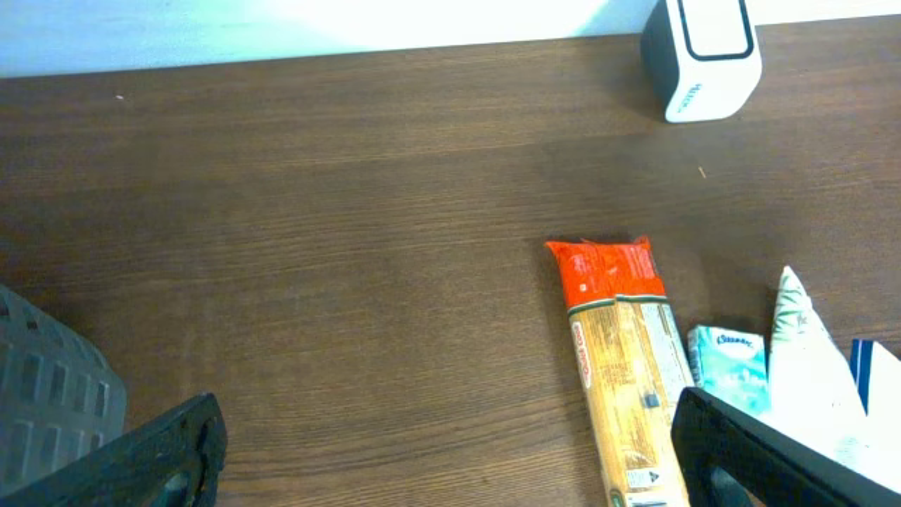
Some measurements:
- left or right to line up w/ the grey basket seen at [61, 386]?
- Left, judging by the image.
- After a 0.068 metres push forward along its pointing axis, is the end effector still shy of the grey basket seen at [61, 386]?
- yep
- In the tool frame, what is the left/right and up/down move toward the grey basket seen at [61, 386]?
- Shift 0.215 metres left and 0.103 metres down.
